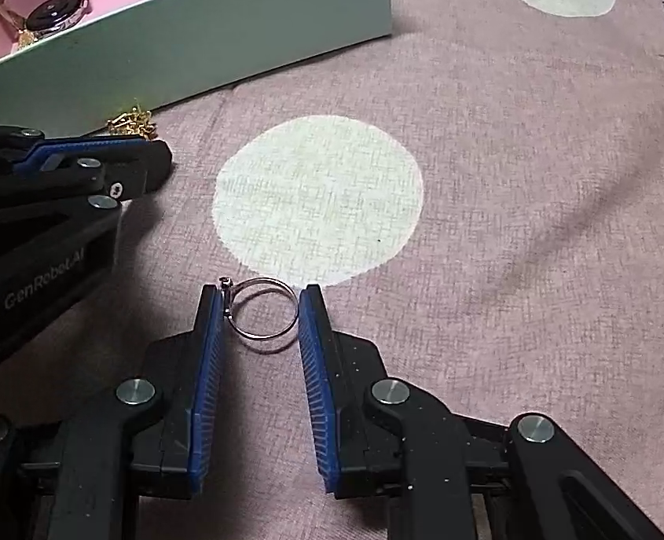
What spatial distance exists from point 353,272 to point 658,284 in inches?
3.87

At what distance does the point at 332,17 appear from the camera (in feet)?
0.584

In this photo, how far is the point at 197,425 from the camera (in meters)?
0.079

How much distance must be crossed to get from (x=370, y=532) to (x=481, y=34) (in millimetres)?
199

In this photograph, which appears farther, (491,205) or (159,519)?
(491,205)

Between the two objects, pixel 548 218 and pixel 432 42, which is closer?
pixel 548 218

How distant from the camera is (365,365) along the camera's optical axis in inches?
3.73

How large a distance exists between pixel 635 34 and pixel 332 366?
21.8 cm

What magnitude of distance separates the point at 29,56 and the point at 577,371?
20.7 centimetres

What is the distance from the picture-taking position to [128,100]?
173mm

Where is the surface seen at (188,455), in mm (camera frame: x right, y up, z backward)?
(-22, -31, -72)

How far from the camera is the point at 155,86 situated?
17.3 centimetres

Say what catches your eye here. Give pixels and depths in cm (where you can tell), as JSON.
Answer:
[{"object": "thin silver ring", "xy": [264, 308]}, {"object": "box", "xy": [181, 13], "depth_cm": 15.1}]

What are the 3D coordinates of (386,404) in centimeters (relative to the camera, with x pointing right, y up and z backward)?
(1.0, -2.4, -8.2)

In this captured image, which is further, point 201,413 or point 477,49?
point 477,49

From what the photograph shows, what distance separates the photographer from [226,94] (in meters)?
0.186

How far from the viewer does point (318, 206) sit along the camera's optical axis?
0.153 meters

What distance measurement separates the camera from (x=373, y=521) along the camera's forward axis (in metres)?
0.104
